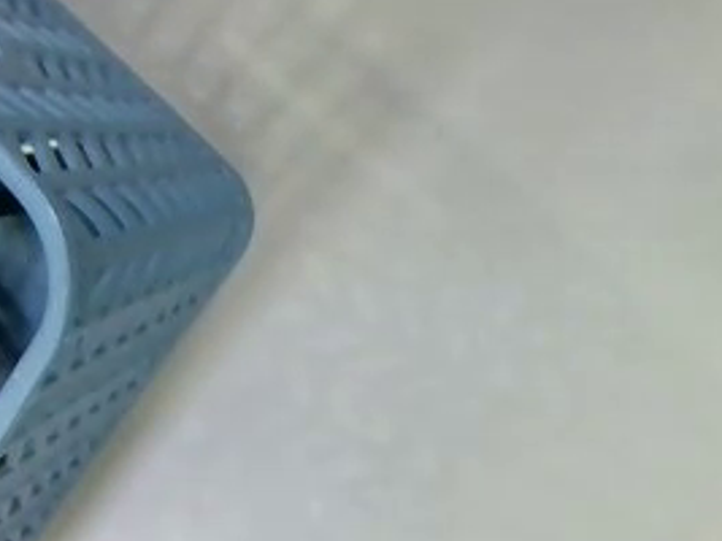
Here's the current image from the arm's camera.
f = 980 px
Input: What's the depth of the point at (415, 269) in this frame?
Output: Along the camera's viewing axis, the point at (415, 269) is 28.5 cm out.
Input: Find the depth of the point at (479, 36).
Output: Looking through the camera, the point at (479, 36) is about 27.1 cm away.
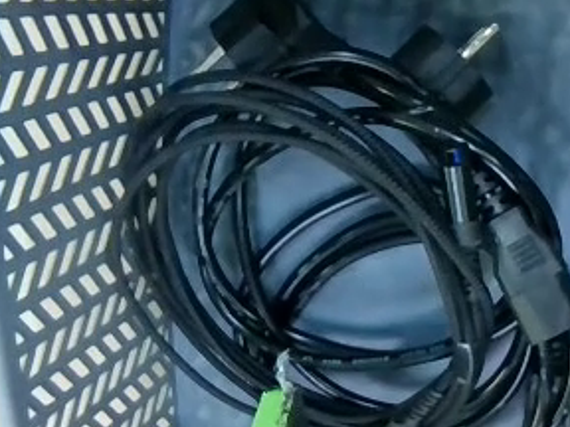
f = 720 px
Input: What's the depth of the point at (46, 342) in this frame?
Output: Along the camera's viewing axis, the point at (46, 342) is 27.6 cm out.
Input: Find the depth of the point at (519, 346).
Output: Looking through the camera, the point at (519, 346) is about 28.0 cm away.
